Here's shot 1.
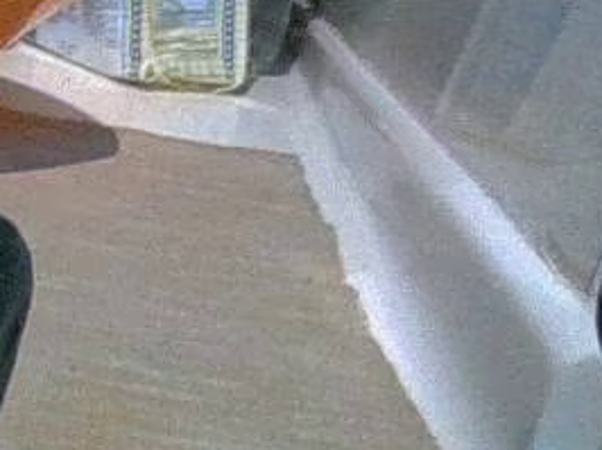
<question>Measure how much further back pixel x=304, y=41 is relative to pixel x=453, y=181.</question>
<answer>36.6 centimetres, approximately.</answer>
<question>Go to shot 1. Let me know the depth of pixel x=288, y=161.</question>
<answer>35.2 centimetres or so.</answer>
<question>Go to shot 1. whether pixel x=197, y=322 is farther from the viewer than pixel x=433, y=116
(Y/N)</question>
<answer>N</answer>
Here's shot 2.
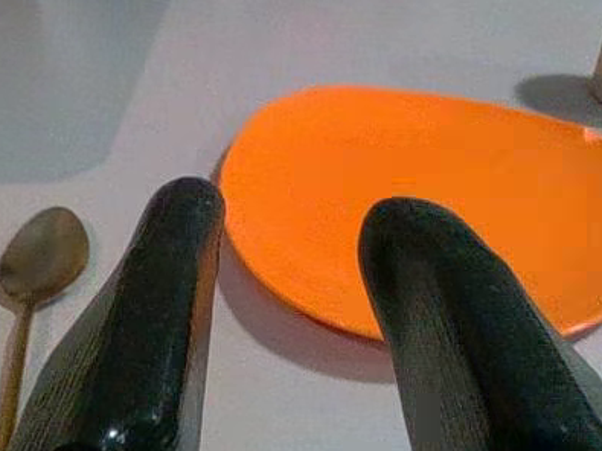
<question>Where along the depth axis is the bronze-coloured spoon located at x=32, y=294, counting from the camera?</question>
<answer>About 26.8 centimetres from the camera.</answer>
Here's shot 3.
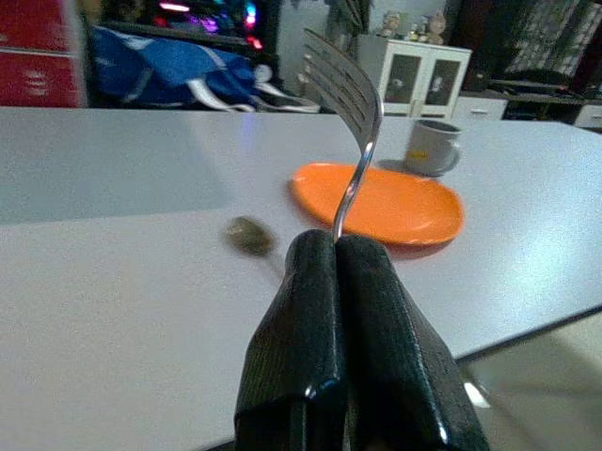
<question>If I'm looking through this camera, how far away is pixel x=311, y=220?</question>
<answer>44.0 centimetres from the camera.</answer>
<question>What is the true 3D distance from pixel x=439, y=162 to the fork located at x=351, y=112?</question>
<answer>roughly 54.9 centimetres</answer>
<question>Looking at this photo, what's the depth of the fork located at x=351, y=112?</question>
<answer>Roughly 12.9 centimetres.</answer>
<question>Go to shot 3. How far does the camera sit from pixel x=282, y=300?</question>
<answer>Looks like 7.1 centimetres.</answer>
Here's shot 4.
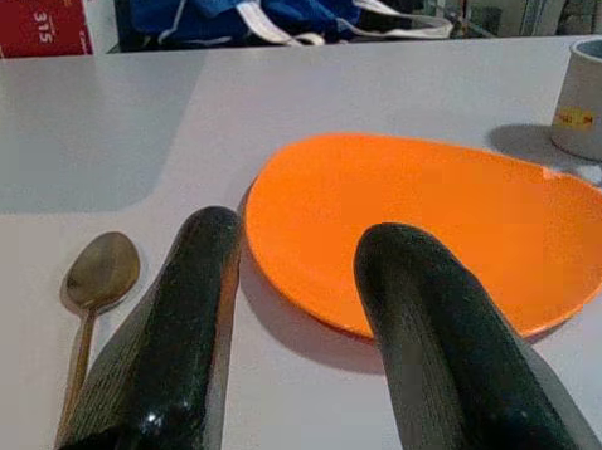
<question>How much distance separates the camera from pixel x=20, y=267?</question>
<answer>Its depth is about 30.1 centimetres.</answer>
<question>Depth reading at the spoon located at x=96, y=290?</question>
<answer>I'd say 27.8 centimetres.</answer>
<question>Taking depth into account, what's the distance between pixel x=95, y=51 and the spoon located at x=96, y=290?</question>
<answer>It's about 57.1 centimetres.</answer>
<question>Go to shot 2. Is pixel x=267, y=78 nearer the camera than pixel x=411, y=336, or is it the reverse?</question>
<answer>Pretty sure it's pixel x=411, y=336.</answer>
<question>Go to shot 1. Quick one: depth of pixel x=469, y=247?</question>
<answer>Estimated at 19.2 centimetres.</answer>
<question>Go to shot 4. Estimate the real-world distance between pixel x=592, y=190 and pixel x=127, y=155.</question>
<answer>My estimate is 35.0 centimetres.</answer>
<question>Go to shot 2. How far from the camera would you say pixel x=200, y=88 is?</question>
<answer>Looks like 45.3 centimetres.</answer>
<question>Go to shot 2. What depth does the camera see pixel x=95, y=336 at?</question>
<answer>Close to 6.5 centimetres.</answer>
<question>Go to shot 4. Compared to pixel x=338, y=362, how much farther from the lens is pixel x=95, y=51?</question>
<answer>48.4 centimetres behind.</answer>
